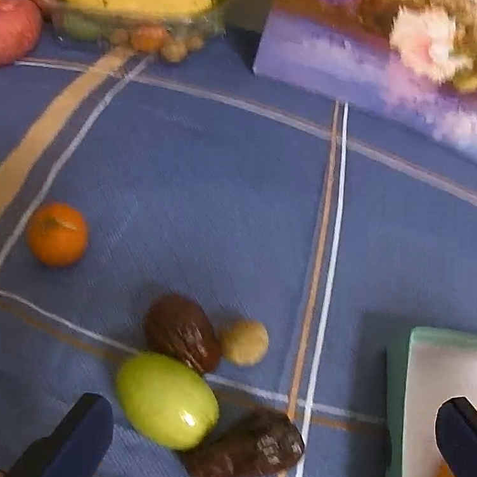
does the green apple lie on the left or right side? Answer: Left
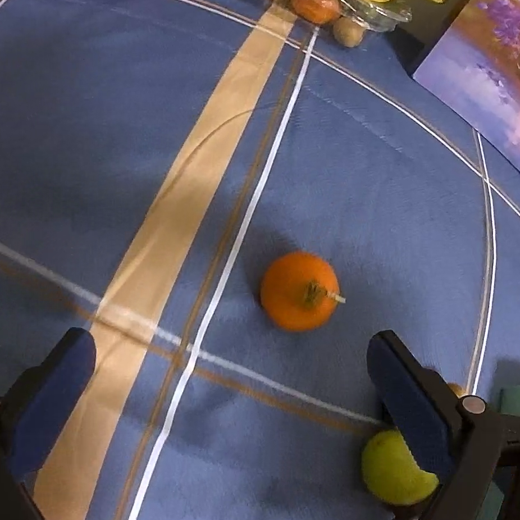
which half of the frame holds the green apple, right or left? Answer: Right
